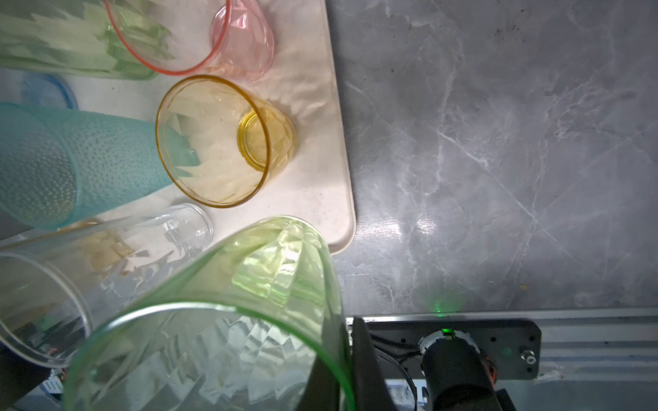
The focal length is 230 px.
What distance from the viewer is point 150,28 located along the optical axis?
0.724 feet

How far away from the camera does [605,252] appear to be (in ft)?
0.771

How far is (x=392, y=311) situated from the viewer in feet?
0.925

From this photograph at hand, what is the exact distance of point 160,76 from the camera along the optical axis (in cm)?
24.3

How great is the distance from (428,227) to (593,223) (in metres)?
0.158

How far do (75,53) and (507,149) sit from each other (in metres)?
0.360

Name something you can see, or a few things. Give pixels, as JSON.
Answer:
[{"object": "tilted green glass", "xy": [231, 302]}]

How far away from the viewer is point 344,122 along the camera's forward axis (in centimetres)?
23.5

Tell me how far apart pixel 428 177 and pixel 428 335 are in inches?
6.80

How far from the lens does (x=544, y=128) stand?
215 millimetres

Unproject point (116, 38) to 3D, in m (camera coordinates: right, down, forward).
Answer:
(-0.186, -0.122, 0.188)

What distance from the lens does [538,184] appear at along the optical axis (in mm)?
227

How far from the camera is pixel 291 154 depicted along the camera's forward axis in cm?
23.5

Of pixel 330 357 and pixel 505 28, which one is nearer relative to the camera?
pixel 330 357

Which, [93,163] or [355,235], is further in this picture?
[355,235]

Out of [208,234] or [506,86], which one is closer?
[506,86]

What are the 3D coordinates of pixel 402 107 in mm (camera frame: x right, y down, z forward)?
(57, -83, 225)

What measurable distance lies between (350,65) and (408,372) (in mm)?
329
